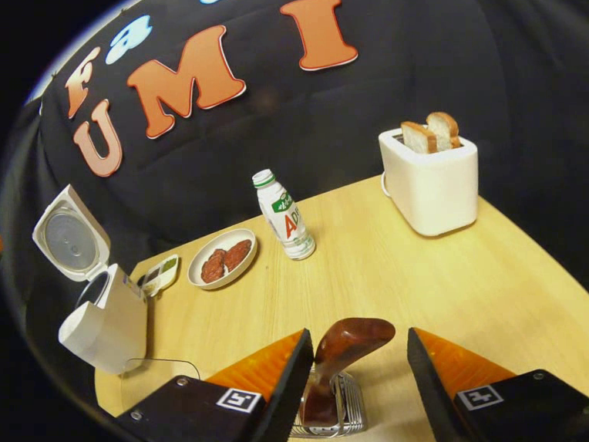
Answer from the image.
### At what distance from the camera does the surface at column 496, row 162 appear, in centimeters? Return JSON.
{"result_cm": 59.6}

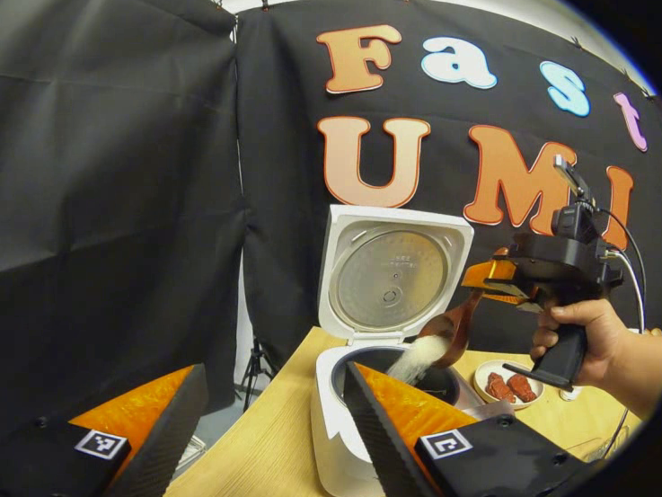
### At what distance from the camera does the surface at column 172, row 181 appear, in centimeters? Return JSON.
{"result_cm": 60.3}

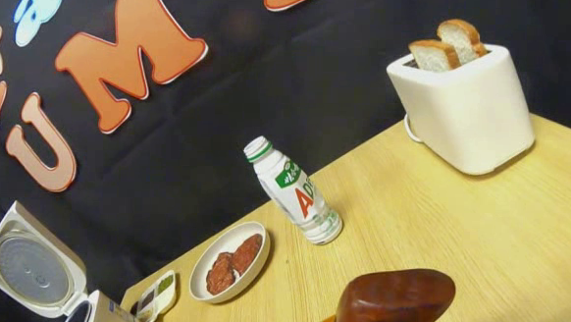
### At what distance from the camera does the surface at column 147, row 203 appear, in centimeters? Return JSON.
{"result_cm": 80.0}

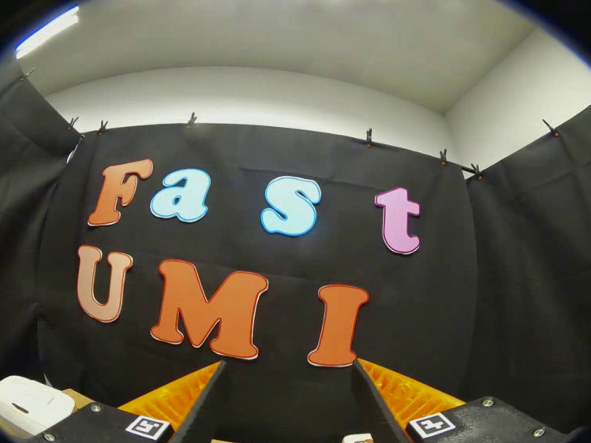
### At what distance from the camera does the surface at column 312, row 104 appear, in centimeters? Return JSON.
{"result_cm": 155.2}

